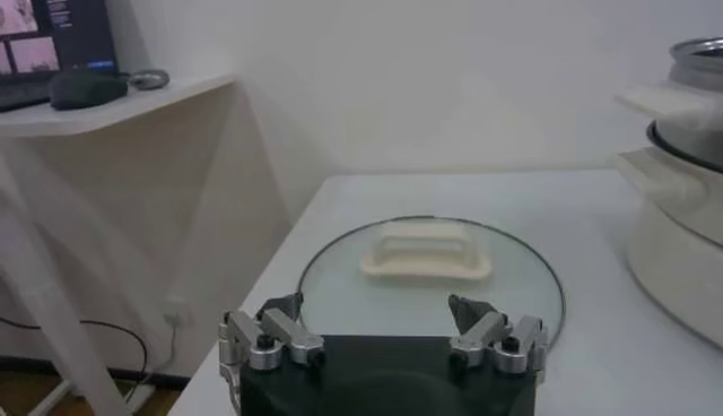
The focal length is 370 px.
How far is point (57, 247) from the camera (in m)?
1.046
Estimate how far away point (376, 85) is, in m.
0.653
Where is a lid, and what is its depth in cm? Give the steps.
Location: (357, 303)
Endpoints: (303, 275), (556, 275)
Size in pixels = 556 - 303 = 253 px
True size ~ 28.7 cm
Depth = focal length * true size / size in pixels = 370 * 28.7 / 253 = 42.0 cm
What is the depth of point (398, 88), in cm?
64.9
